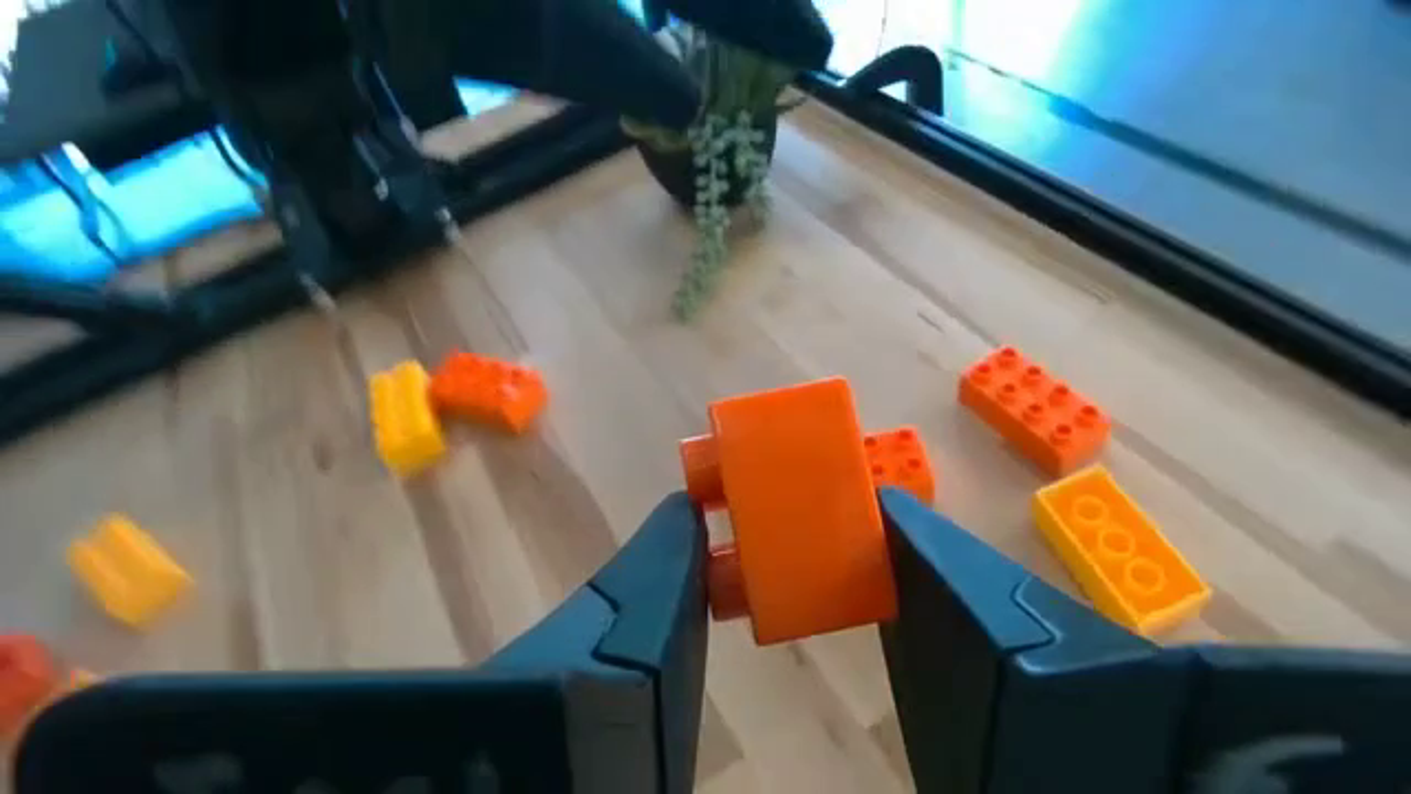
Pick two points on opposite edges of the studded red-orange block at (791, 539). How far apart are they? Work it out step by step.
Real size ~ 3.1 cm
Opposite edges: (761, 394), (811, 634)
Apparent size = sqrt((811 - 761)**2 + (634 - 394)**2) = 245 px
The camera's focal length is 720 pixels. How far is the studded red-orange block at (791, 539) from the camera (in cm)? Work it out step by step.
Depth = focal length * real size / apparent size = 720 * 3.1 / 245 = 9.1 cm
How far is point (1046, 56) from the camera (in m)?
2.251
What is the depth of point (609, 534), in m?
0.354
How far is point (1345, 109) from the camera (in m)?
1.827
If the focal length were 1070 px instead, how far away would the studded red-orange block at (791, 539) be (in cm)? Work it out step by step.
Depth = focal length * real size / apparent size = 1070 * 3.1 / 245 = 13.5 cm
